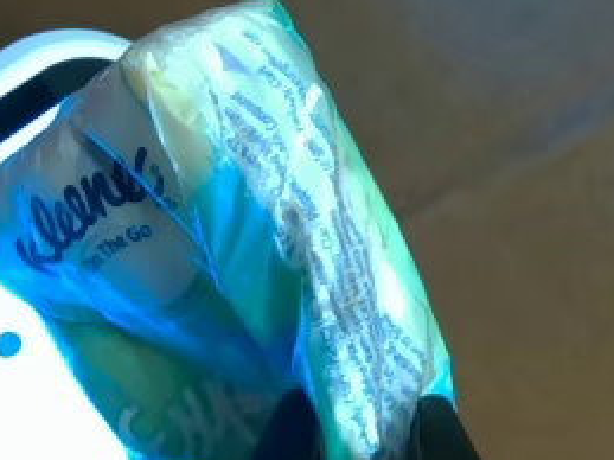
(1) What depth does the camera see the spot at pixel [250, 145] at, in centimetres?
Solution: roughly 8.3 centimetres
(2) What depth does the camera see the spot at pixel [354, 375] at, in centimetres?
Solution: roughly 8.3 centimetres
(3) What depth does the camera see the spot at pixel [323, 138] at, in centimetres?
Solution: roughly 9.1 centimetres
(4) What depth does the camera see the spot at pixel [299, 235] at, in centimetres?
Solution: roughly 8.3 centimetres
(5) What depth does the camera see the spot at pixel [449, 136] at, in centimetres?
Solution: roughly 20.5 centimetres
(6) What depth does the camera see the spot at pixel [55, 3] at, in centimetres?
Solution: roughly 23.2 centimetres
